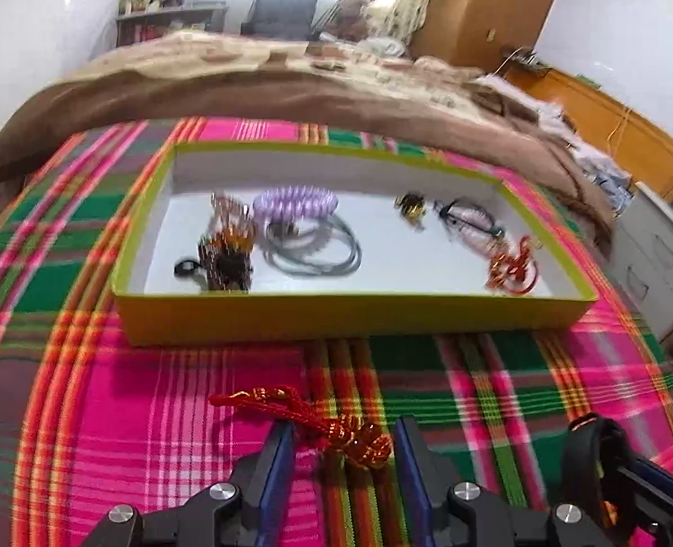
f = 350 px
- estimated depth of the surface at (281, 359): 14 centimeters.
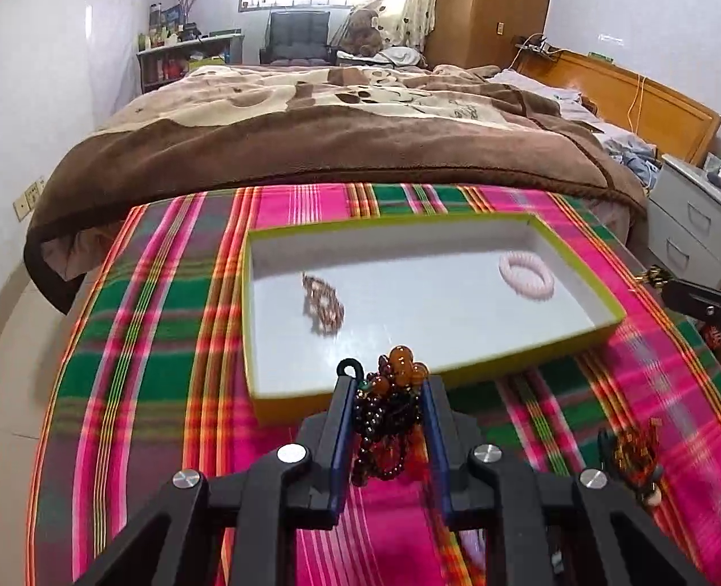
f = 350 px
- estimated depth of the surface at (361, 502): 16 centimeters.
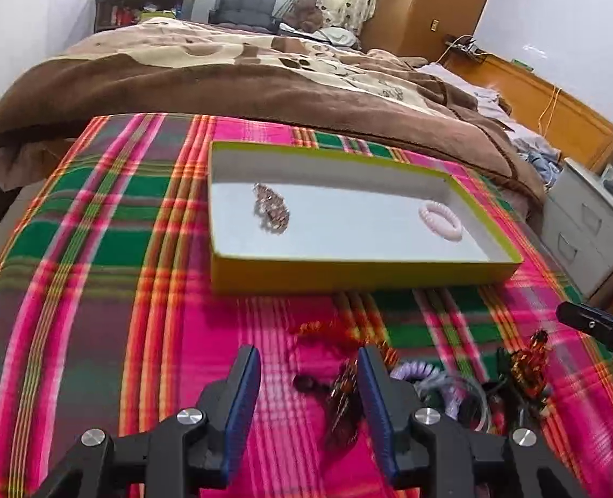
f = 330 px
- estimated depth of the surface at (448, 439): 6 centimeters.
